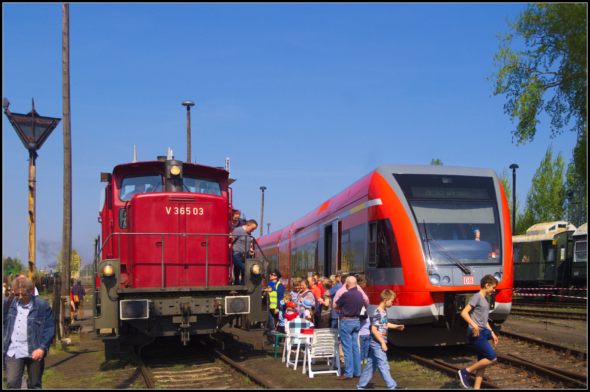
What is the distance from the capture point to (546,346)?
9.55 m

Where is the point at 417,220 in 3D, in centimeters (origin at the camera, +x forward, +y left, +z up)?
(888, -229, -47)

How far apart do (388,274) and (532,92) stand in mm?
11336

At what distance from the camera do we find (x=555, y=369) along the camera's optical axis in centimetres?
730

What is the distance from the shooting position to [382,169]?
9602 mm

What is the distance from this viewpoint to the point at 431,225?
29.4ft

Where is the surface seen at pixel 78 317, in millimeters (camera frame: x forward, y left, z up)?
(19781, 9030, -5085)

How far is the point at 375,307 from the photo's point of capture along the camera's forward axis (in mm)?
9469

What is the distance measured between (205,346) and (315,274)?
9.83 ft

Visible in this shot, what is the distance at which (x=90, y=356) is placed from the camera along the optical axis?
1014 centimetres

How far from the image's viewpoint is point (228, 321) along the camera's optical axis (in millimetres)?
8734

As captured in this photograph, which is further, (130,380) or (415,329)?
(415,329)

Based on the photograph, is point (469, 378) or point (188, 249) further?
point (188, 249)

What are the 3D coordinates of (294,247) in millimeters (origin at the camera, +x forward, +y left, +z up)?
(18953, 10, -2077)

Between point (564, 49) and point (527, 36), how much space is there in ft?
5.05

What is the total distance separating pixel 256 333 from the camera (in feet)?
44.2

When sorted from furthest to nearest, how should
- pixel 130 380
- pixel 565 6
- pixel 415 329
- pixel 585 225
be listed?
pixel 585 225 > pixel 565 6 > pixel 415 329 > pixel 130 380

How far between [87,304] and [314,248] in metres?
21.6

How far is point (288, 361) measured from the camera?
858 centimetres

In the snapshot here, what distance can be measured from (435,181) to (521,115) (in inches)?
373

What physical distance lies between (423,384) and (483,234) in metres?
3.36

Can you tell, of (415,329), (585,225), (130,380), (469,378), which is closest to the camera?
(469,378)
